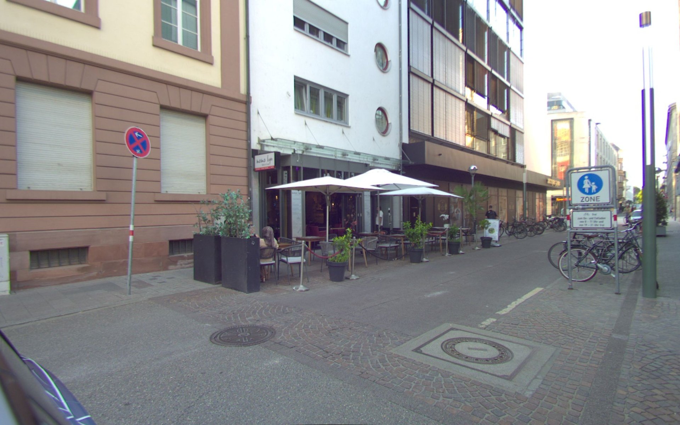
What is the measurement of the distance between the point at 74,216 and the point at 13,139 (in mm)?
1738

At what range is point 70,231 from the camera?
294 inches

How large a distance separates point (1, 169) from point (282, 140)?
22.8 ft

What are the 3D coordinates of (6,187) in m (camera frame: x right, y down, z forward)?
(-6.29, -0.45, 6.76)

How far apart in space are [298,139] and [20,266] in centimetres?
808

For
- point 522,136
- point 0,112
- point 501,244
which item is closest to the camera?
point 0,112

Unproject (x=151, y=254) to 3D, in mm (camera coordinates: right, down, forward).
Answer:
(-4467, 1009, 8607)

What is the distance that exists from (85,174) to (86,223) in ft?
3.55

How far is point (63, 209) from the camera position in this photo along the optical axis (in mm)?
7437

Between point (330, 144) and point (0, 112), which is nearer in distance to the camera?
point (0, 112)

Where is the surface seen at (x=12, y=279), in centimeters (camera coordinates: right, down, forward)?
(-619, 128, 678)

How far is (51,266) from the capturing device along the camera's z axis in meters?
7.32

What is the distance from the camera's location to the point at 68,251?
762 centimetres

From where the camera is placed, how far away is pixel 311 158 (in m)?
12.8

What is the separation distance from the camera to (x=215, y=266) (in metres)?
7.22

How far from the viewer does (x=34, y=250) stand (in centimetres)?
702

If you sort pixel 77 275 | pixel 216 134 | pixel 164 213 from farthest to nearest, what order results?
1. pixel 216 134
2. pixel 164 213
3. pixel 77 275

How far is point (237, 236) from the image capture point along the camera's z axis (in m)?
6.72

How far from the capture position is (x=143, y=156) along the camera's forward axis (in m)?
6.95

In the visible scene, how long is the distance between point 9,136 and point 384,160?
1263 cm

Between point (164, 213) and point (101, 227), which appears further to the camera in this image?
point (164, 213)

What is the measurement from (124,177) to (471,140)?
68.7ft

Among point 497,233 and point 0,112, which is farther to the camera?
point 497,233
